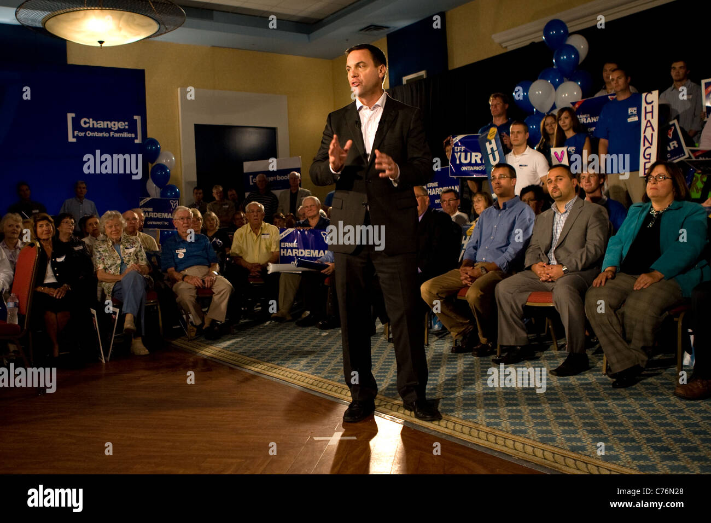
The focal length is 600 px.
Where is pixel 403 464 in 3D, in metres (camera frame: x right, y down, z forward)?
(0.20, 0.83, 2.46)

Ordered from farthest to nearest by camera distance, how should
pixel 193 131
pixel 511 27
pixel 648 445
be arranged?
pixel 193 131 → pixel 511 27 → pixel 648 445

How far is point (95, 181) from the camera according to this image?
398 inches

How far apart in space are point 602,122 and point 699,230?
2167 millimetres

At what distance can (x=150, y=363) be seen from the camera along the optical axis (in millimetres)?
4727

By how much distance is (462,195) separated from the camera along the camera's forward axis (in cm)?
755

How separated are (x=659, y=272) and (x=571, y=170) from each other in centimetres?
202

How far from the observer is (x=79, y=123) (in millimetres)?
9867

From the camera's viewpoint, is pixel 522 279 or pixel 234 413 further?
pixel 522 279

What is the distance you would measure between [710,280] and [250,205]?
14.2 feet

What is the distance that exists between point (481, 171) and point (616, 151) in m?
1.63

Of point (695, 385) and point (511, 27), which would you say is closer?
point (695, 385)

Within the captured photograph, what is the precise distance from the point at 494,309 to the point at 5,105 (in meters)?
8.50

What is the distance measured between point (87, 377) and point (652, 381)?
376 centimetres

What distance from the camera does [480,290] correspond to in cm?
430

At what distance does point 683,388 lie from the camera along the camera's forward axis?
10.5 feet

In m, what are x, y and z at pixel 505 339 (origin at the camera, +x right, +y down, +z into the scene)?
(1.03, 0.53, 4.11)

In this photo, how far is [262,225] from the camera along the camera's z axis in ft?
21.3

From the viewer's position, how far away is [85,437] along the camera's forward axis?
117 inches

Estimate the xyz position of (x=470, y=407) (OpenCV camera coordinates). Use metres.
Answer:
(0.61, 0.78, 3.21)

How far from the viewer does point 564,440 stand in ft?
8.73

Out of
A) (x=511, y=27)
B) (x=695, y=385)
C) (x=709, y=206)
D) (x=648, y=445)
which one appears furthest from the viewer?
(x=511, y=27)
